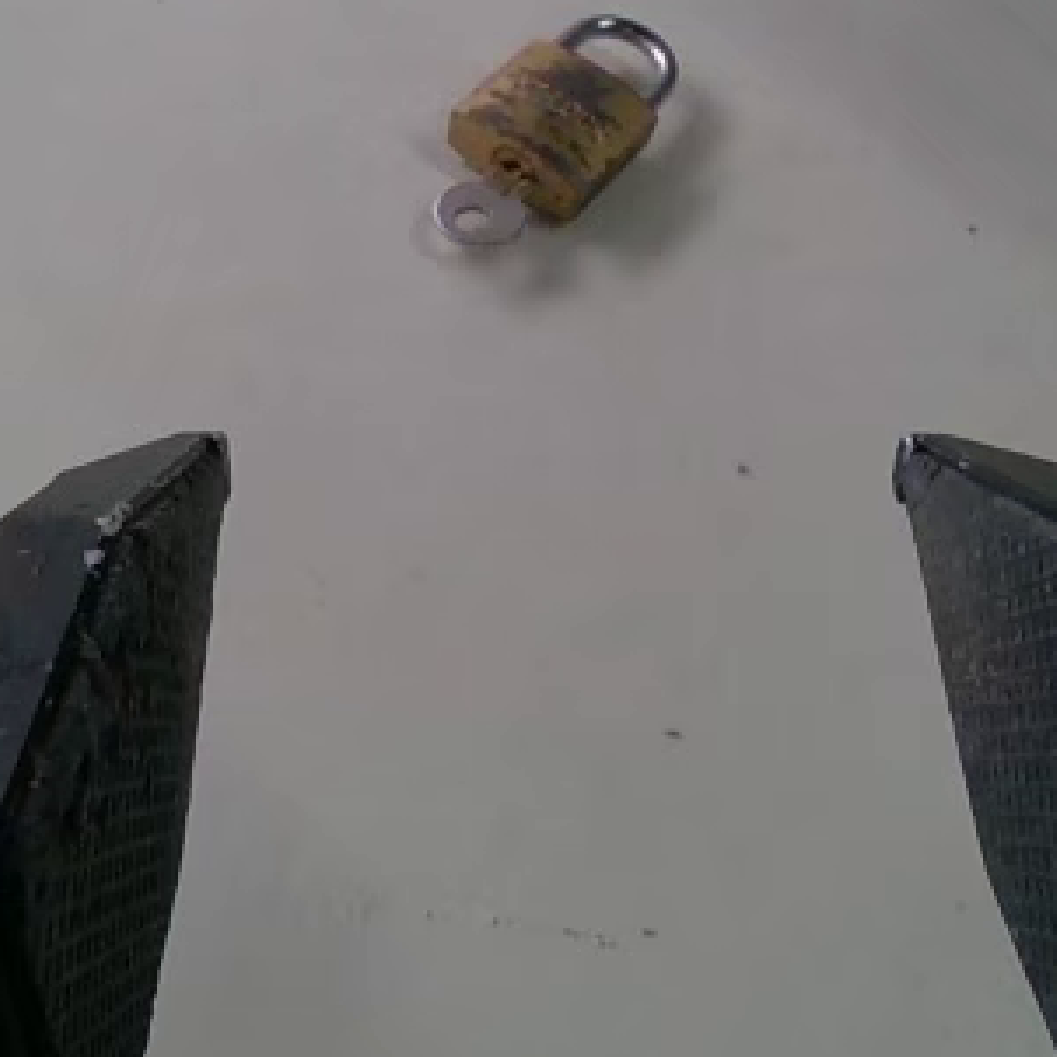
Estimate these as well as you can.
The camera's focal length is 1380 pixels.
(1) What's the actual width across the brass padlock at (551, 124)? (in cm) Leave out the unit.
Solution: 2.5
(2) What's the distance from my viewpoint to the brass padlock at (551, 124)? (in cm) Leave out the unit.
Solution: 20.7
